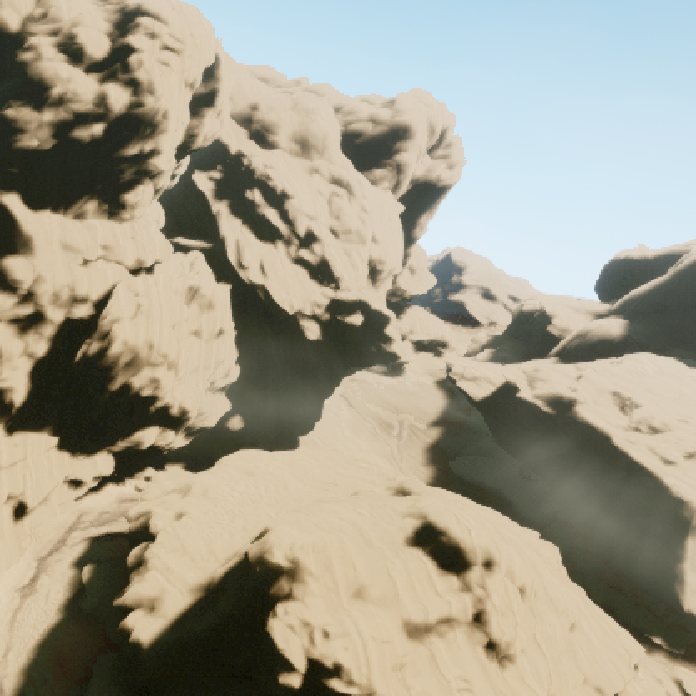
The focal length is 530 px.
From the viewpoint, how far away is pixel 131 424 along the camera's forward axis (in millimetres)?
42232

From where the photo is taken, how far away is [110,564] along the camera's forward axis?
32.5 metres

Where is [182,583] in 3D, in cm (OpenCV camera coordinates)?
(-786, 1110, 2537)

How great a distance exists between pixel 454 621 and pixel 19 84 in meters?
42.4

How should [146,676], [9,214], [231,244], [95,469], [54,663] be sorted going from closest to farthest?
1. [146,676]
2. [54,663]
3. [9,214]
4. [95,469]
5. [231,244]

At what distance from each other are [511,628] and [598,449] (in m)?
32.3

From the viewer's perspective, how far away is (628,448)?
4904 centimetres

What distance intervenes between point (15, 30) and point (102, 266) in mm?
18283

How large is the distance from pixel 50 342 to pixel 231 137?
3835 cm

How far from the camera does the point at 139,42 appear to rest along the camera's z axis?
1503 inches

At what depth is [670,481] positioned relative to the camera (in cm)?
4536

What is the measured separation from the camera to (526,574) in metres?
25.3

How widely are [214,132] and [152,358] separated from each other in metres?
22.4

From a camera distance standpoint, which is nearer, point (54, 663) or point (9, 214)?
point (54, 663)

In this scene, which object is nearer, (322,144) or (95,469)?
(95,469)

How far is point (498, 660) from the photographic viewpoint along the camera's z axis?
930 inches

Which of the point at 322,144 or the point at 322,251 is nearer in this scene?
the point at 322,251

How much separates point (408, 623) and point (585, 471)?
1416 inches

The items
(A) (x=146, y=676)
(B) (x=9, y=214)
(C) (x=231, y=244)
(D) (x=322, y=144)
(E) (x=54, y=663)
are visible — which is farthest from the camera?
(D) (x=322, y=144)

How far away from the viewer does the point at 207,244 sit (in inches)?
2237

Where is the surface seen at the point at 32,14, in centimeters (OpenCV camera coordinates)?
(-2347, -2484, 3830)

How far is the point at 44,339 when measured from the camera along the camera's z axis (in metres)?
35.7

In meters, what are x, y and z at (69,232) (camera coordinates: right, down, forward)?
(-20.24, -8.39, 37.89)
